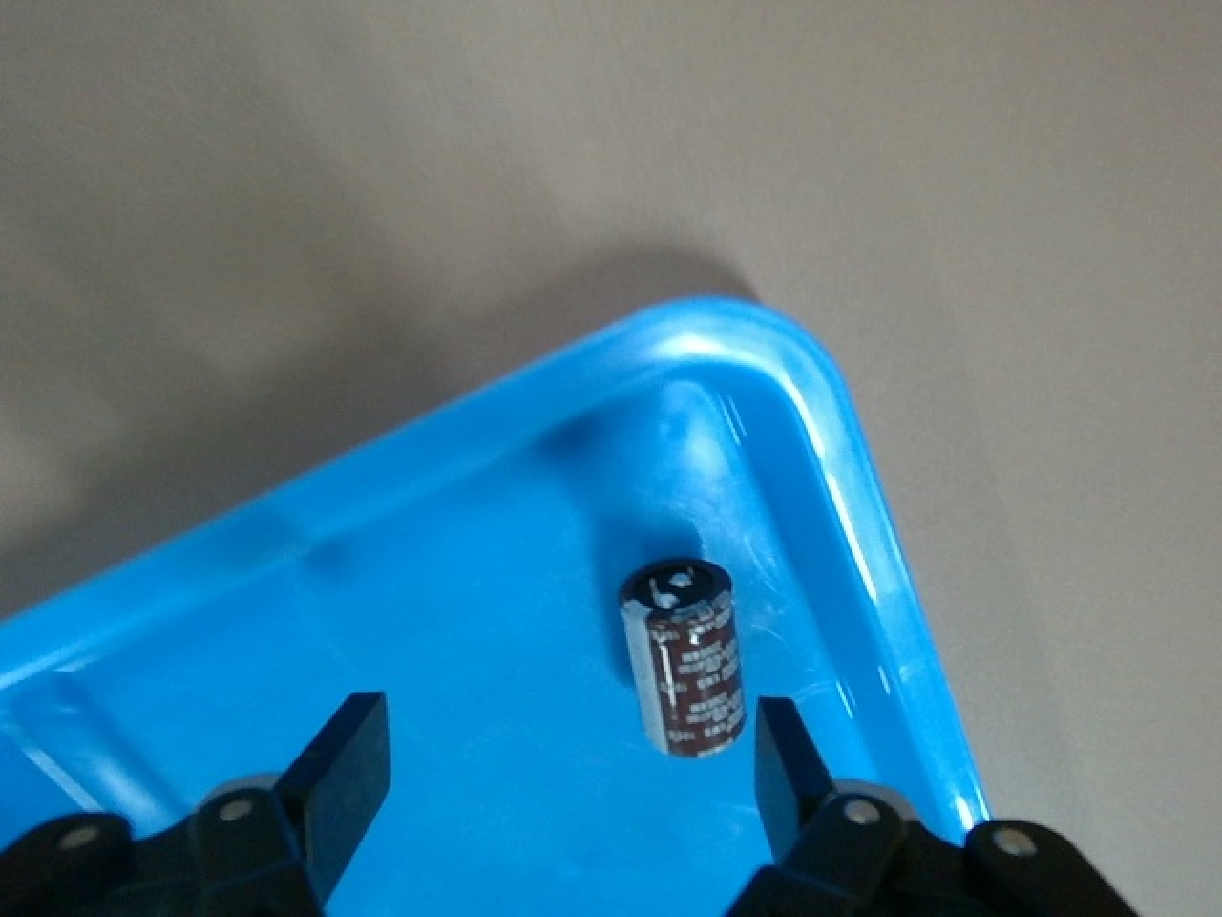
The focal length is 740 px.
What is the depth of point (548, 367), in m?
0.157
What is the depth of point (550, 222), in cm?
17.6
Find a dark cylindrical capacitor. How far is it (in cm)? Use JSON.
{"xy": [676, 602], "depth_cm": 19.2}
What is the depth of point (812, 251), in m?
0.186
